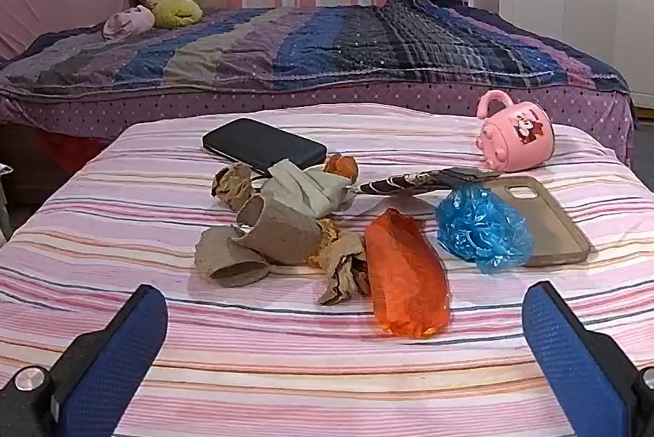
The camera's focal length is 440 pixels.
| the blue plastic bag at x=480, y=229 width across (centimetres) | 5.3 |
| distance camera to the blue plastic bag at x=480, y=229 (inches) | 12.3 |
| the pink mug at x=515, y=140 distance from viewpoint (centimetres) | 45.8 |
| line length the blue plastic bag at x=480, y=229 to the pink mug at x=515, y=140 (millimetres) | 188 |
